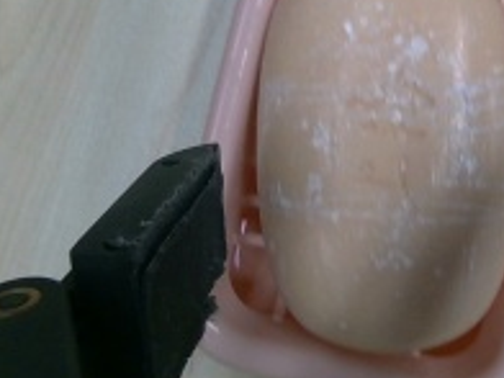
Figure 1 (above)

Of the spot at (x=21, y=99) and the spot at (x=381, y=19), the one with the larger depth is the spot at (x=21, y=99).
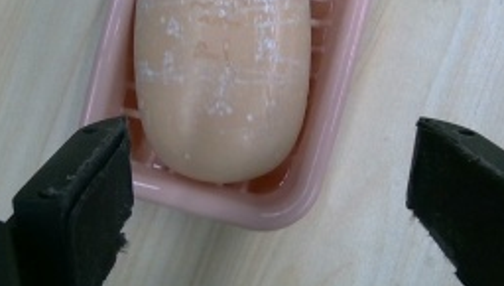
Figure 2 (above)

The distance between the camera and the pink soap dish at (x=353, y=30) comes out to 14.0 centimetres.
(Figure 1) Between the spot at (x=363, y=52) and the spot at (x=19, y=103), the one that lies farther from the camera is the spot at (x=19, y=103).
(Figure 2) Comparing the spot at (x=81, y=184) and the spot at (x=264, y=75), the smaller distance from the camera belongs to the spot at (x=81, y=184).
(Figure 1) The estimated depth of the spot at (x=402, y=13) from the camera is 10.7 centimetres.
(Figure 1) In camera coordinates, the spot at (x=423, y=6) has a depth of 10.6 centimetres.
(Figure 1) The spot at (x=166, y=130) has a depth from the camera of 16.3 centimetres.
